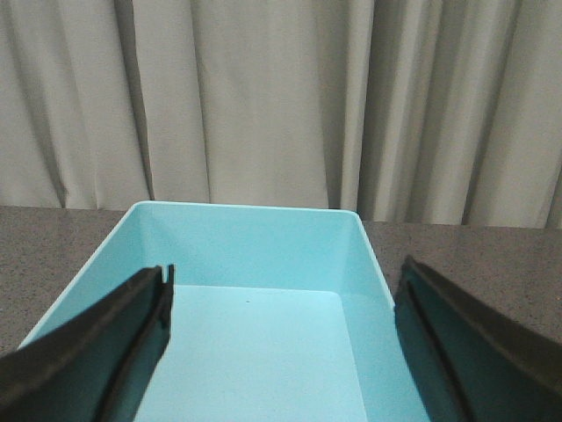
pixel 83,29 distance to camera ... 57 centimetres
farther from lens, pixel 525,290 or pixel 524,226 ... Pixel 524,226
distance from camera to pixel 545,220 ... 70 centimetres
